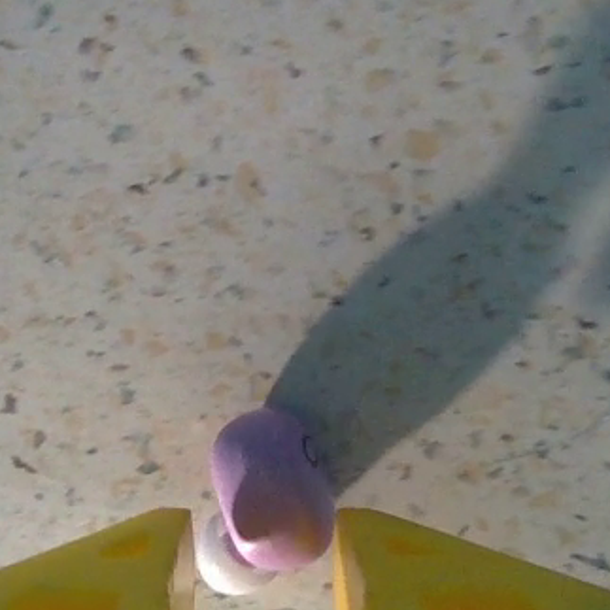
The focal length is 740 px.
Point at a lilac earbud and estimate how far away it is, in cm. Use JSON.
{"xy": [272, 490], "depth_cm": 9.8}
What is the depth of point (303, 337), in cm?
10.6
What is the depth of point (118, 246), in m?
0.109
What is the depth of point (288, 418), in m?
0.106
